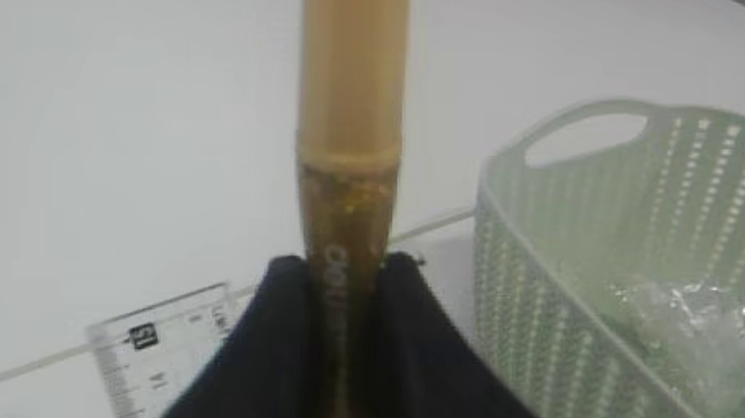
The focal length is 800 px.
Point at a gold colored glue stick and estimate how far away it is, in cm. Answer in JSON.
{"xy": [355, 131], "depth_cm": 9.8}
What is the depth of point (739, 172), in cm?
34.9
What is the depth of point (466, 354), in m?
0.09
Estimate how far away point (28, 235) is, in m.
0.39
